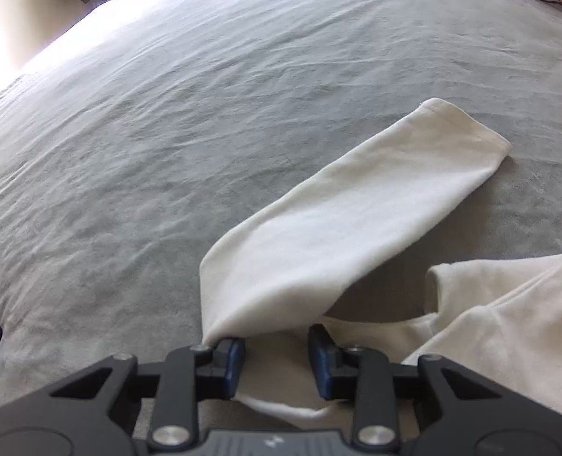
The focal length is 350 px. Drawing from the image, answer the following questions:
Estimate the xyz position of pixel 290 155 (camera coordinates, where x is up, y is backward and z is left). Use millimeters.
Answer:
(54, -258, -7)

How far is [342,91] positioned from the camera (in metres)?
0.31

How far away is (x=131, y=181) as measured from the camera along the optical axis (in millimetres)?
276

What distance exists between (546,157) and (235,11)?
0.60 metres

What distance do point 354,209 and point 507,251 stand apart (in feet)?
0.32

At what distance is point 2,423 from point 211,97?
1.146 ft

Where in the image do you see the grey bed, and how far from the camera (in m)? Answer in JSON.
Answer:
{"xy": [230, 108], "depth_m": 0.325}

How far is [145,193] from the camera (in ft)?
0.86

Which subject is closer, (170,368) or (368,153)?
(170,368)

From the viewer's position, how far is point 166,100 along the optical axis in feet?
1.20

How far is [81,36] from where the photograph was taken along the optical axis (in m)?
0.86

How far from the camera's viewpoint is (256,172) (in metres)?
0.25

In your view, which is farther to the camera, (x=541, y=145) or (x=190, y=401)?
(x=541, y=145)

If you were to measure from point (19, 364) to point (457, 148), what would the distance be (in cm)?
33.9

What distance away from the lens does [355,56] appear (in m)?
0.36

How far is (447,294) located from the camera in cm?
14.1

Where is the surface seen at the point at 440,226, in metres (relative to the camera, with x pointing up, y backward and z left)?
(0.002, -0.191, -0.093)

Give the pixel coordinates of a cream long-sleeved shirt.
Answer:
[526, 333]

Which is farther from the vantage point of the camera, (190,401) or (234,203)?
(234,203)
